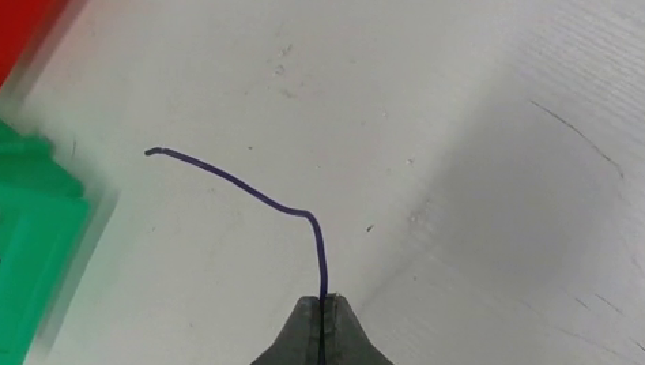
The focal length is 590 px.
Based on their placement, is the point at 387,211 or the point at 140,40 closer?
the point at 387,211

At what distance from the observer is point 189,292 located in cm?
31.7

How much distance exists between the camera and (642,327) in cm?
23.8

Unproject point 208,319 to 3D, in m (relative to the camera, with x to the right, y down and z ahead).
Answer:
(-0.062, 0.075, 0.315)

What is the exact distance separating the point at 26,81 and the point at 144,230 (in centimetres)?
11.2

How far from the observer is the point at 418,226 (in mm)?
268

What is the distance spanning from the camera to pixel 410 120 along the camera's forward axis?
265mm

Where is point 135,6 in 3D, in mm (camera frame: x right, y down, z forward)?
(-96, -90, 311)

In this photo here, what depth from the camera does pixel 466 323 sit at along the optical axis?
26.4 centimetres

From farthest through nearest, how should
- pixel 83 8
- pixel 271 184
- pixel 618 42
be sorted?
pixel 83 8
pixel 271 184
pixel 618 42

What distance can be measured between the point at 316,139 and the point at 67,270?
17.7 cm

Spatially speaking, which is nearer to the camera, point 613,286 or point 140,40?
point 613,286

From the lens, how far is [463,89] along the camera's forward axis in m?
0.256

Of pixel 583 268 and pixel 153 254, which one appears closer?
pixel 583 268

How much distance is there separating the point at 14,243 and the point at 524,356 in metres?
0.255

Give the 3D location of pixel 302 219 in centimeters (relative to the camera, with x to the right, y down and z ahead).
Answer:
(-1.0, 1.9, 28.9)

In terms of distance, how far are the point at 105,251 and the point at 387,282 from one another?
0.544ft

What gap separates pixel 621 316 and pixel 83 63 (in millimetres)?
295

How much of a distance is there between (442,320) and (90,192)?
8.14 inches

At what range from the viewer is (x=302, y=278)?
0.292m

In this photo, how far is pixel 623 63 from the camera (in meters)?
0.233

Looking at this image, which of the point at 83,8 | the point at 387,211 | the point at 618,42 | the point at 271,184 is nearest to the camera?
the point at 618,42

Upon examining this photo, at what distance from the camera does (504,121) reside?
0.251m
